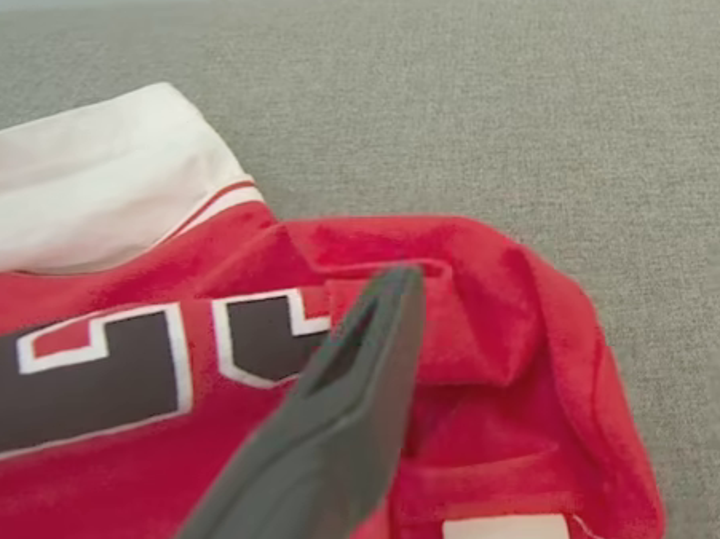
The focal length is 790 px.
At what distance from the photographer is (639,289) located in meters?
0.24

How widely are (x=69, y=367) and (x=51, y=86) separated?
24.3cm

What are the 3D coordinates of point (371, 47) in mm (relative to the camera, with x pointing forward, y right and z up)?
(365, 6, 100)

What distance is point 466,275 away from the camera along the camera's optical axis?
0.19 m

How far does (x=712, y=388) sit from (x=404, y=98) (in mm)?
177

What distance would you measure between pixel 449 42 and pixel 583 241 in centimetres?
14.4

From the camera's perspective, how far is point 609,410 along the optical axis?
169 millimetres

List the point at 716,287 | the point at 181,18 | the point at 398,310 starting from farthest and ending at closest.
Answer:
the point at 181,18 > the point at 716,287 > the point at 398,310

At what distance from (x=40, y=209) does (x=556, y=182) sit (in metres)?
0.16

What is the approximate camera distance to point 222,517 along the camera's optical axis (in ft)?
0.26

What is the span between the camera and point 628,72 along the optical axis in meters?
0.32

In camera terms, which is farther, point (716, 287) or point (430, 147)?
point (430, 147)

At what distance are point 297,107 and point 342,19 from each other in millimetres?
79

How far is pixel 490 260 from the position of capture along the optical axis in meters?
0.19

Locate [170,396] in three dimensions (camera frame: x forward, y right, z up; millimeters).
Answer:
(166, -34, -24)

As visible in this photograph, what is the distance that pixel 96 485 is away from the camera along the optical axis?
0.18 metres

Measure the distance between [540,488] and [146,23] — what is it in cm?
32.2

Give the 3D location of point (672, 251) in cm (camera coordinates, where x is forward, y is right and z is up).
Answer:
(24.4, 10.1, 0.6)

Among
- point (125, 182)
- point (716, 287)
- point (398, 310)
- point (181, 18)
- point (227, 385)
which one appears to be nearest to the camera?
point (398, 310)

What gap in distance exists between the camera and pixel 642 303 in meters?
0.23

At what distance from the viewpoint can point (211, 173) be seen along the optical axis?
27.0 cm

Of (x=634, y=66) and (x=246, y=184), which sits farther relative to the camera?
(x=634, y=66)
